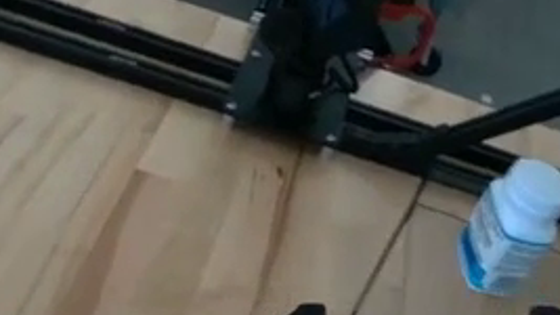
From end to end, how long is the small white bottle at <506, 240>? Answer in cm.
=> 9.3
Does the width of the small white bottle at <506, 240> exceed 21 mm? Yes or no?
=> yes
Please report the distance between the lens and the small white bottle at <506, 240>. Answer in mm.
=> 417
